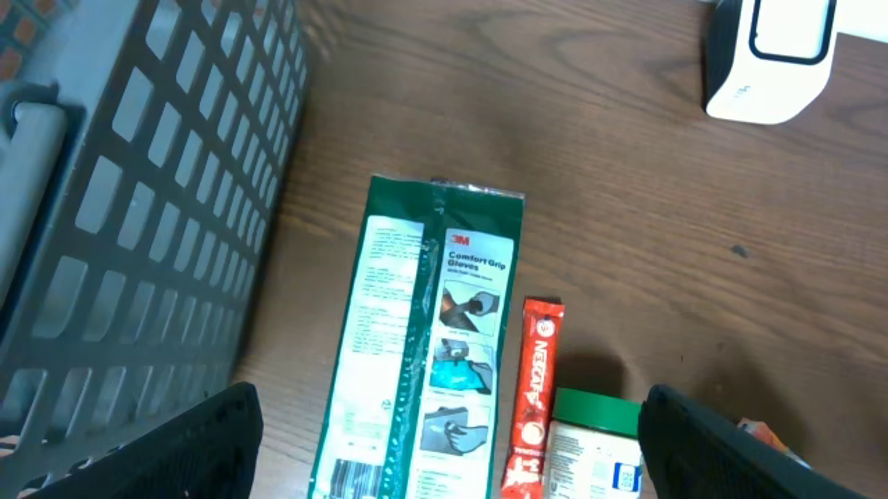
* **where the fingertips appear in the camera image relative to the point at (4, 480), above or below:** Above.
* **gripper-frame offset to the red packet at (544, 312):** Right by 0.083m; down by 0.144m; forward by 0.249m.
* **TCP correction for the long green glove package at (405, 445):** Left by 0.031m; down by 0.211m.
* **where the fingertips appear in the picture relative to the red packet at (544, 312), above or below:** Below.
